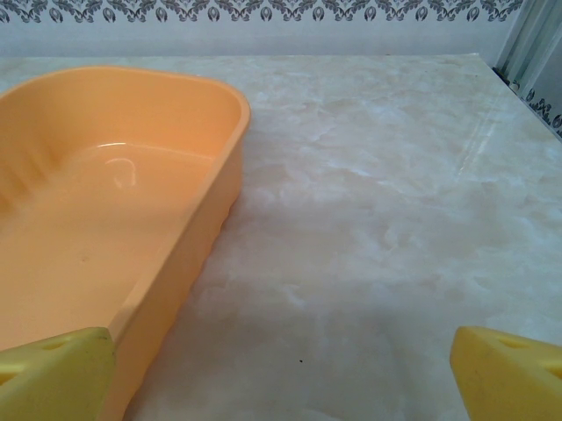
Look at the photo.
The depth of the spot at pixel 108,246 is 21.5cm.
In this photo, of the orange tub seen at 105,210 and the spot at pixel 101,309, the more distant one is the orange tub seen at 105,210.
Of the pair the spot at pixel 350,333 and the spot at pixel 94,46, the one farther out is the spot at pixel 94,46.
